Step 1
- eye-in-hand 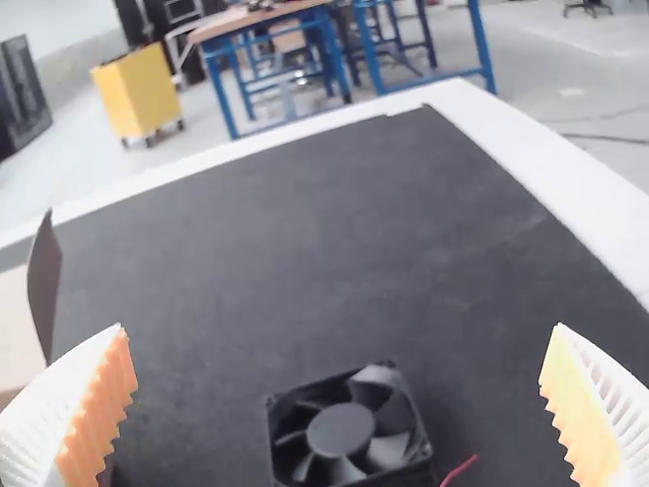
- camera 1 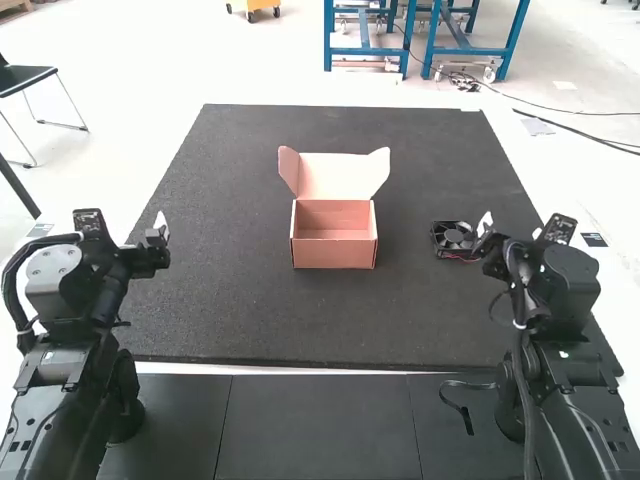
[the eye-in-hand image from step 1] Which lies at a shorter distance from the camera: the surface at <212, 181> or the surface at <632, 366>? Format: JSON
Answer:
{"estimate": "surface at <632, 366>"}
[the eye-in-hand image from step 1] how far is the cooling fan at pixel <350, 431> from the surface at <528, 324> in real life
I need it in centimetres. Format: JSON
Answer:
{"estimate_cm": 16.3}
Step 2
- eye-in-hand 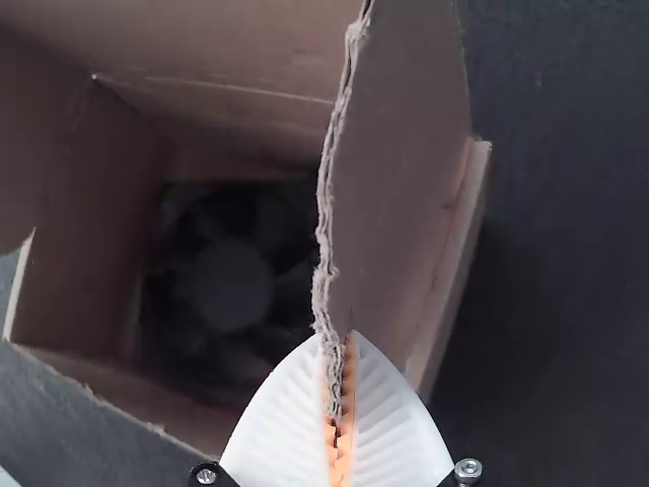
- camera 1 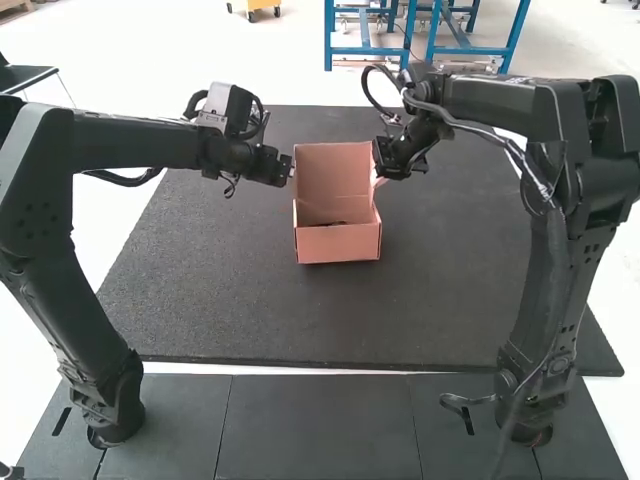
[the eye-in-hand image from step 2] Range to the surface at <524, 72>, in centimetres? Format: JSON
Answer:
{"estimate_cm": 24.0}
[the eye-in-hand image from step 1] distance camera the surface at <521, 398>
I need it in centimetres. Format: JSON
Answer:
{"estimate_cm": 33.2}
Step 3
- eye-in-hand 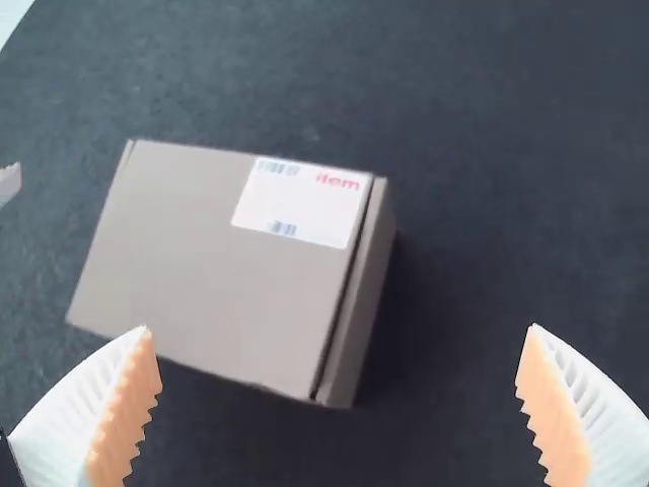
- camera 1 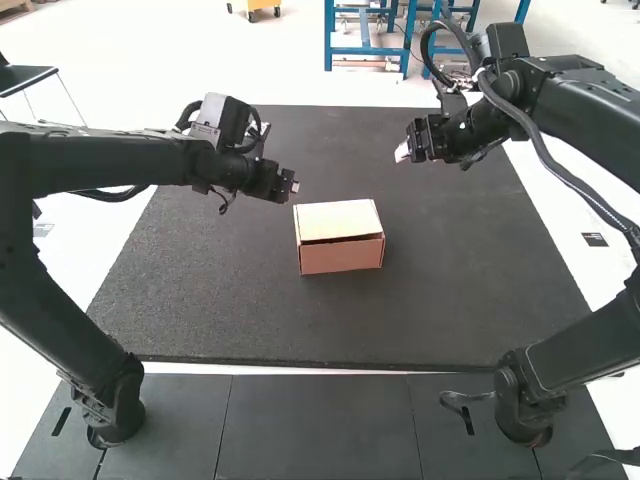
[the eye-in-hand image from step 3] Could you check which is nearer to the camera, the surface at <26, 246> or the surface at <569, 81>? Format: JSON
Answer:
{"estimate": "surface at <569, 81>"}
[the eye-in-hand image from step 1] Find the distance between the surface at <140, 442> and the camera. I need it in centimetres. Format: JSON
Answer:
{"estimate_cm": 39.2}
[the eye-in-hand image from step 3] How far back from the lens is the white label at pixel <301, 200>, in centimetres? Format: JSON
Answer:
{"estimate_cm": 30.7}
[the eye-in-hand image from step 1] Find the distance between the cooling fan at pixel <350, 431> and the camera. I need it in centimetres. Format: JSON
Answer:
{"estimate_cm": 31.4}
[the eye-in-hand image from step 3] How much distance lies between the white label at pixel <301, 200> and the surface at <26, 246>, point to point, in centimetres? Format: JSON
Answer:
{"estimate_cm": 30.6}
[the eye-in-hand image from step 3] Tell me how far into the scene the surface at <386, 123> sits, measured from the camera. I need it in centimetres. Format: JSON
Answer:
{"estimate_cm": 41.2}
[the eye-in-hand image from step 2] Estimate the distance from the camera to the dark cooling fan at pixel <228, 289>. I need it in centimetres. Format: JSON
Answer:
{"estimate_cm": 27.3}
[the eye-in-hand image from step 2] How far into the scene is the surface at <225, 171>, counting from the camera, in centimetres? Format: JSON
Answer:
{"estimate_cm": 27.9}
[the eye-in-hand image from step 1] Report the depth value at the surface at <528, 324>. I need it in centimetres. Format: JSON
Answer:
{"estimate_cm": 39.0}
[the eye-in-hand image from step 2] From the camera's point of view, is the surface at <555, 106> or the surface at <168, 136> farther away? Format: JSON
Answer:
{"estimate": "surface at <168, 136>"}
